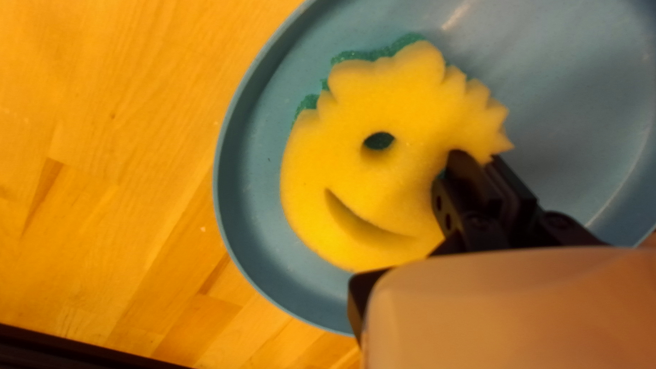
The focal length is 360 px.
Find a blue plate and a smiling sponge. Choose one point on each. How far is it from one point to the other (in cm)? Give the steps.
Blue plate: at (559, 53), depth ≈ 16.9 cm
Smiling sponge: at (399, 110), depth ≈ 13.8 cm
Offset in the image plane ≈ 8.7 cm
Depth offset = 16.9 - 13.8 = 3.1 cm
Straight-line distance = sqrt(offset in the image plane^2 + depth offset^2) = sqrt(8.7^2 + 3.1^2) = 9.2 cm
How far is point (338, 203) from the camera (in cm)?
16.4
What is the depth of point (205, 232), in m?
0.218
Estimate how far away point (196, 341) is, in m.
0.282
